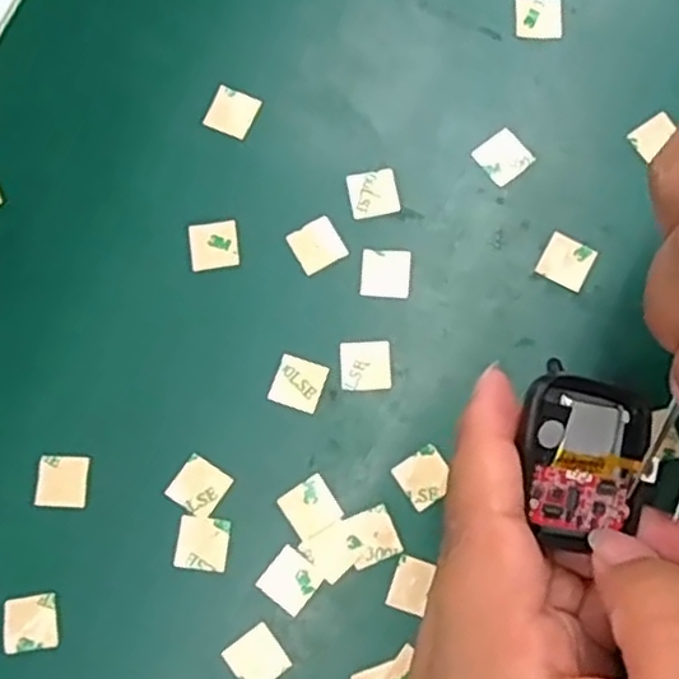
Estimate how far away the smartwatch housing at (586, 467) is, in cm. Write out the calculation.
Edge pixels: (555, 357), (555, 550)
Physical span ≈ 5.0 cm
Span in pixels = 550 − 357 = 193 px
Focal length ≈ 820 px
Distance from the camera = focal length × physical span ÷ span in pixels = 820 × 5.0 ÷ 193 = 21.2 cm
